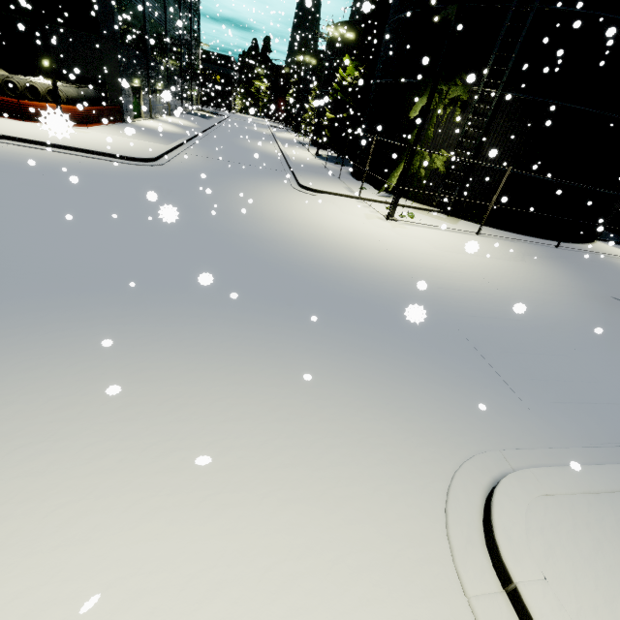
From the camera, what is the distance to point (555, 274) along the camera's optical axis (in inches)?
498

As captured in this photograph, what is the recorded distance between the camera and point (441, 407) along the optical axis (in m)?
4.98

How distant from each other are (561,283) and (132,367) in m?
14.3

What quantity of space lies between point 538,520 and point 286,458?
2.87m

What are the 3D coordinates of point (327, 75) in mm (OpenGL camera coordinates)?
(2098, 27494, -36281)

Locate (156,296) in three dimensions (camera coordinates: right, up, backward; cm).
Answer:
(-298, 25, -602)

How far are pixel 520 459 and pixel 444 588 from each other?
87.7 inches

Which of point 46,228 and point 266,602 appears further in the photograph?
point 46,228

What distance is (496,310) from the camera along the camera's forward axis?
28.1 feet

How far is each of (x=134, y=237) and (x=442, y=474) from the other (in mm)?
8429

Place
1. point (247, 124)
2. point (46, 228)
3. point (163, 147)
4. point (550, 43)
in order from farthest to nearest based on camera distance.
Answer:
point (247, 124) → point (163, 147) → point (550, 43) → point (46, 228)

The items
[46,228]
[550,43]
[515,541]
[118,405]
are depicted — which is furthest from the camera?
[550,43]

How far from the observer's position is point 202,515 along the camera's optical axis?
10.1 feet

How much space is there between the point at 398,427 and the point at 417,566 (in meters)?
1.65

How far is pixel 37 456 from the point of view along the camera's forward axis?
3.24 metres

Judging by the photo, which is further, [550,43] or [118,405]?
[550,43]

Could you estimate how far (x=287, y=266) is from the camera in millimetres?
8320

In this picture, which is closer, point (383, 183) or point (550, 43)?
point (550, 43)

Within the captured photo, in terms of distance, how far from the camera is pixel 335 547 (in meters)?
3.06

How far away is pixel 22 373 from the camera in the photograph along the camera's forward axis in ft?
13.2

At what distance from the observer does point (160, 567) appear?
8.80 feet

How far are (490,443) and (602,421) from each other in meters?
2.65

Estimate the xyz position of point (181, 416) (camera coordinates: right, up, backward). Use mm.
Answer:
(-1642, -1357, -3965)
